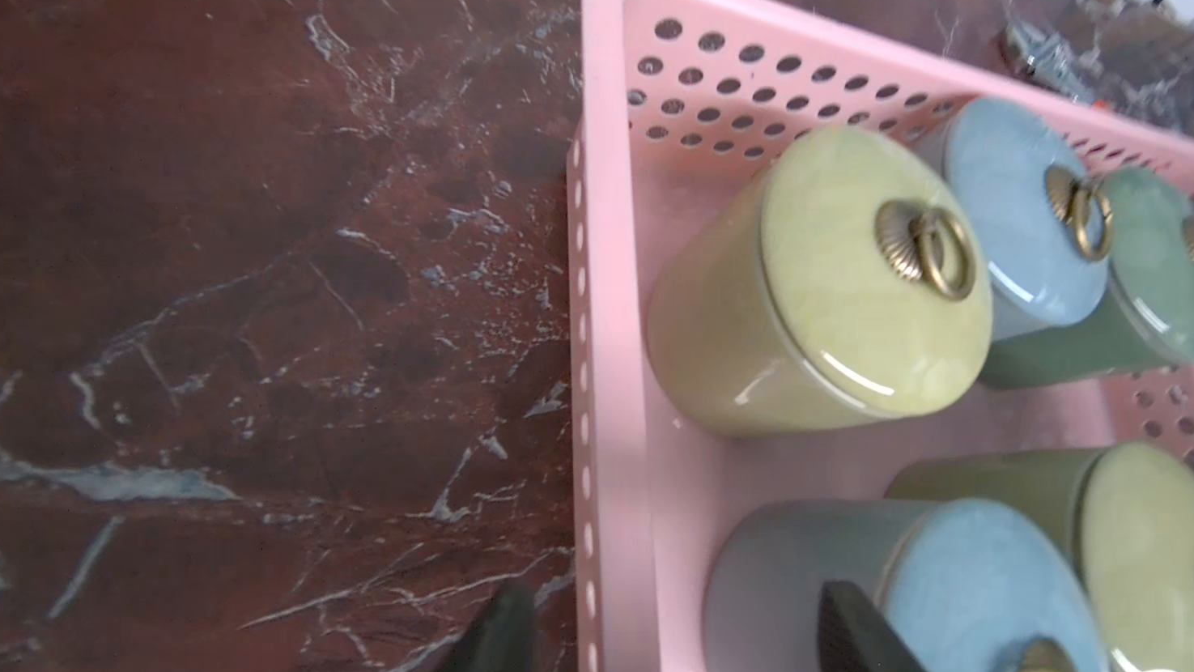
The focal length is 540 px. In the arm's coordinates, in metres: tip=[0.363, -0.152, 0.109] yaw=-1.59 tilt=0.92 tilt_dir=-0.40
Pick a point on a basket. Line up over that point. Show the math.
Basket: pixel (716, 71)
Where the gripper would land: (650, 597)
Error right in the image ≈ 0.030 m
Error up in the image ≈ 0.144 m
Image right, in the arm's axes = (cos(yaw), sin(yaw)) = (cos(-1.59), sin(-1.59)) = (-0.019, -1.000)
Image up, in the arm's axes = (-sin(yaw), cos(yaw)) = (1.000, -0.019)
Move = error right × image right + error up × image up = 0.030 × (-0.019, -1.000) + 0.144 × (1.000, -0.019) = (0.143, -0.033) m
Target = tip + move = (0.363, -0.152) + (0.143, -0.033) = (0.506, -0.185) m
Length of the move = √(0.143² + (-0.033)²) = 0.147 m
Lined up to begin with (within 0.02 m)? 0.147 ≥ 0.02, so no
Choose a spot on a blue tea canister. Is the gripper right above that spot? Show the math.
Blue tea canister: pixel (1041, 216)
Where the gripper would land: (650, 597)
Error right in the image ≈ 0.127 m
Error up in the image ≈ 0.097 m
Image right, in the arm's axes = (cos(yaw), sin(yaw)) = (cos(-1.59), sin(-1.59)) = (-0.019, -1.000)
Image up, in the arm's axes = (-sin(yaw), cos(yaw)) = (1.000, -0.019)
Move = error right × image right + error up × image up = 0.127 × (-0.019, -1.000) + 0.097 × (1.000, -0.019) = (0.095, -0.129) m
Target = tip + move = (0.363, -0.152) + (0.095, -0.129) = (0.458, -0.281) m
Length of the move = √(0.095² + (-0.129)²) = 0.160 m
Lined up (within 0.02 m)? 0.160 ≥ 0.02, so no
